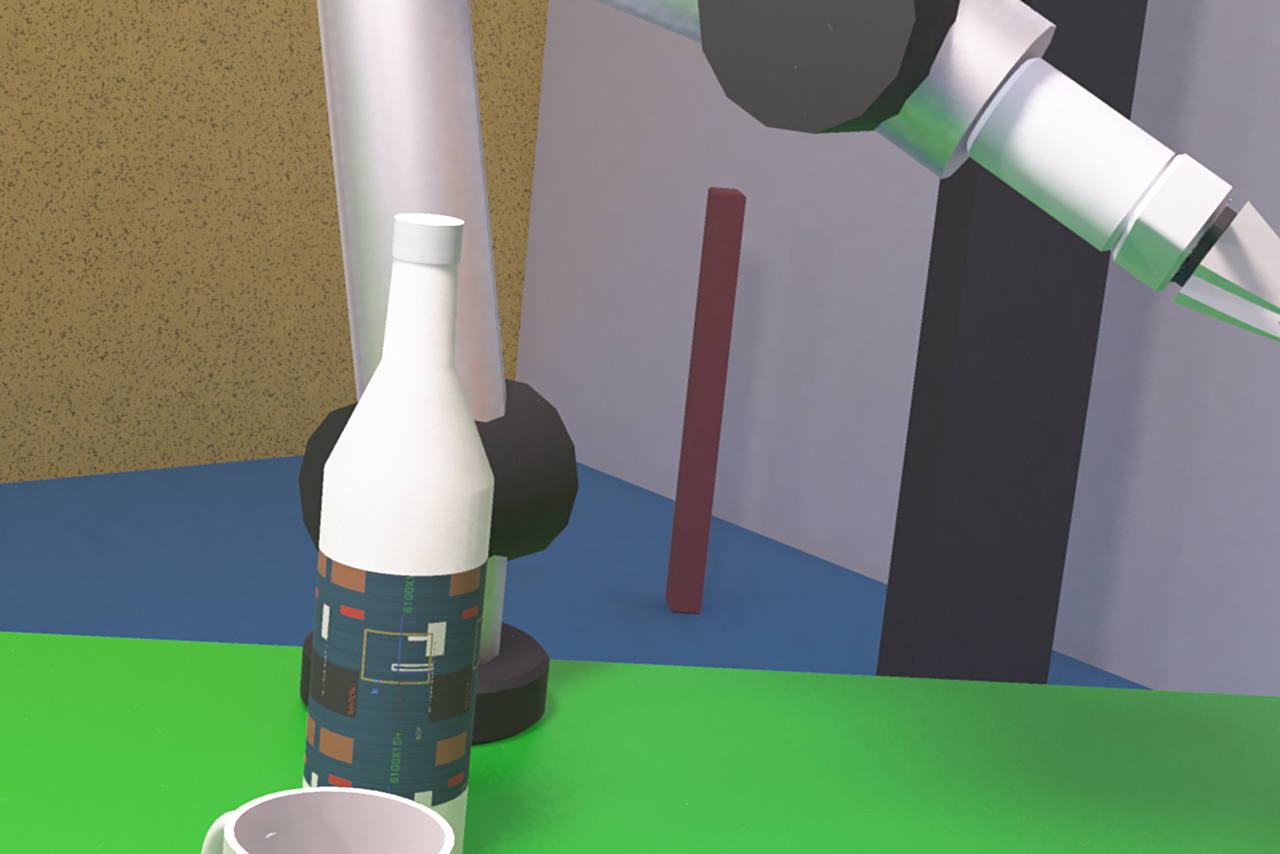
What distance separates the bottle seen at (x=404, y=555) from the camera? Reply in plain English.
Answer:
In camera coordinates, the bottle seen at (x=404, y=555) has a depth of 0.96 m.
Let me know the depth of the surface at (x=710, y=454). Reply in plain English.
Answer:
The camera is separated from the surface at (x=710, y=454) by 3.55 m.
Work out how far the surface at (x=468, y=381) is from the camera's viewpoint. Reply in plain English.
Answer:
The z-distance from the camera to the surface at (x=468, y=381) is 1.17 m.
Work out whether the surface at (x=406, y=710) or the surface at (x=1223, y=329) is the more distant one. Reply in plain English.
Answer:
Comparing how far the surface at (x=406, y=710) and the surface at (x=1223, y=329) are from the camera, the farther is the surface at (x=1223, y=329).
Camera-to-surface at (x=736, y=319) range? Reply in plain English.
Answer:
The distance from the camera to the surface at (x=736, y=319) is 4.13 m.
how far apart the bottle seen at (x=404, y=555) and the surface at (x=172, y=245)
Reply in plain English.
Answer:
The distance of the bottle seen at (x=404, y=555) from the surface at (x=172, y=245) is about 3.22 m.
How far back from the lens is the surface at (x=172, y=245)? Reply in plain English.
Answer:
From the lens, the surface at (x=172, y=245) is about 4.07 m away.
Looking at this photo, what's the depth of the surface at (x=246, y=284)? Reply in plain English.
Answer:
The depth of the surface at (x=246, y=284) is 4.19 m.
